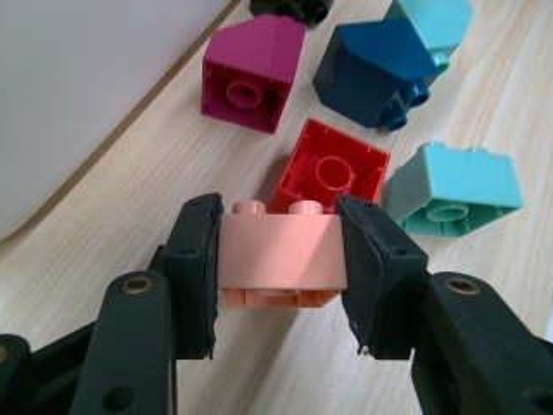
The table near <486, 104> — depth? Answer in a sentence. The camera depth at the table near <486, 104> is 18.6 cm.
What's the depth of the red brick near <330, 170> in this frame? Answer in a sentence. Along the camera's viewing axis, the red brick near <330, 170> is 13.2 cm out.
What distance is the dark blue brick near <374, 73> from the camera at? Answer in a sentence. The picture puts the dark blue brick near <374, 73> at a depth of 14.2 cm.
